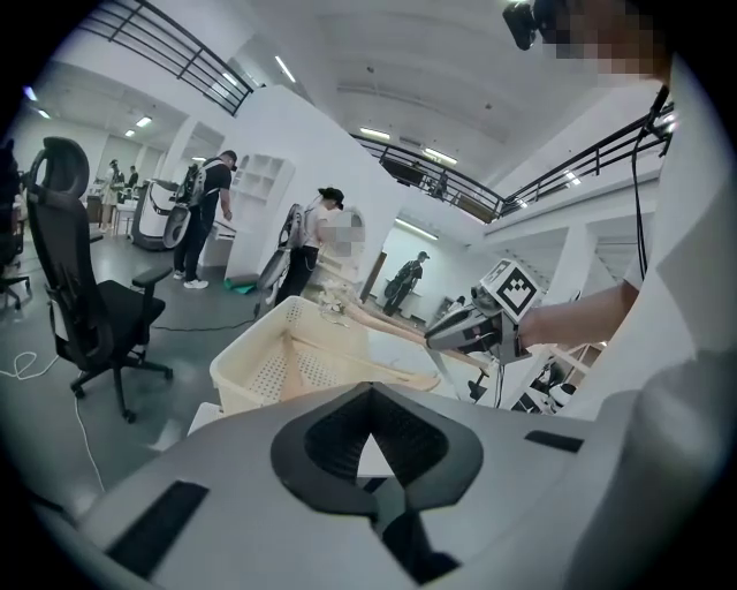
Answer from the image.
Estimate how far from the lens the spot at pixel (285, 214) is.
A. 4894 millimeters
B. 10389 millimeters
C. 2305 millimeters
C. 2305 millimeters
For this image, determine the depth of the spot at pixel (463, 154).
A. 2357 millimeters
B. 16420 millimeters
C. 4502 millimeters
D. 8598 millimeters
C. 4502 millimeters
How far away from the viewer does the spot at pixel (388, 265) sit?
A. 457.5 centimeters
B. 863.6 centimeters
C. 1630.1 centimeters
A. 457.5 centimeters
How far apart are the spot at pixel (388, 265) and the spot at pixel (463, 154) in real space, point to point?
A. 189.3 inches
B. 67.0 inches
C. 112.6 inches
A. 189.3 inches
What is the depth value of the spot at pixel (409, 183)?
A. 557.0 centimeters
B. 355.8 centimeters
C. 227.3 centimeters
B. 355.8 centimeters
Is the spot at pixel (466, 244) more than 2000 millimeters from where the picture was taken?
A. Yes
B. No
A. Yes
